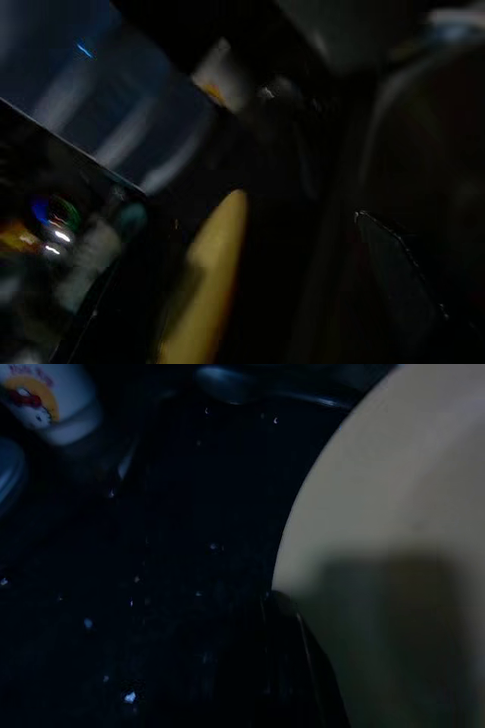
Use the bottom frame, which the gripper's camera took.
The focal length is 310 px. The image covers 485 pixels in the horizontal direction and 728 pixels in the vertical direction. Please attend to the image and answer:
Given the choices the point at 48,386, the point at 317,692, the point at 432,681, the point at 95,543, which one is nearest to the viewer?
the point at 317,692

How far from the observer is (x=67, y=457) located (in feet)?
0.88

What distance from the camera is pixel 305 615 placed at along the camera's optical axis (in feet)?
0.32

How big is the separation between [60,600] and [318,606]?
0.496 ft

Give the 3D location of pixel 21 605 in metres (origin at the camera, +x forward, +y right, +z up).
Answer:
(0.182, -0.131, -0.032)

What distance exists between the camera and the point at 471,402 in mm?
95

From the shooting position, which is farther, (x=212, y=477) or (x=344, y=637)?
(x=212, y=477)

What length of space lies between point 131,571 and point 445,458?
6.23 inches

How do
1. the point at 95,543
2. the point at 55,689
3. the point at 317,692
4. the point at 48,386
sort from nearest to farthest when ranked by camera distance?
the point at 317,692 → the point at 55,689 → the point at 95,543 → the point at 48,386

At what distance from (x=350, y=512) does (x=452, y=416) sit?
4.2cm

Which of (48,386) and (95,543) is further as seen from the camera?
(48,386)

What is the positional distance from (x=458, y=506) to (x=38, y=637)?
0.661 feet

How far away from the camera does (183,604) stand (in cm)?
16.4

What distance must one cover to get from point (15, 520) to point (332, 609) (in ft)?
0.79

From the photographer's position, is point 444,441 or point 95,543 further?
point 95,543

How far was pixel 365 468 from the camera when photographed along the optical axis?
0.10 meters

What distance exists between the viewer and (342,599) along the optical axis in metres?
0.10

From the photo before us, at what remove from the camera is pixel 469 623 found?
97 millimetres

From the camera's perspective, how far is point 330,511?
4.16 inches

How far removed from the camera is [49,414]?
0.931 feet

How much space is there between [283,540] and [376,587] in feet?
0.12

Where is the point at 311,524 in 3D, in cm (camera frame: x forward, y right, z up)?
(10.5, 2.2, 0.8)

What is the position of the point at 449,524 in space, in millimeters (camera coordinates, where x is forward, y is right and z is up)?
(103, 68, 8)
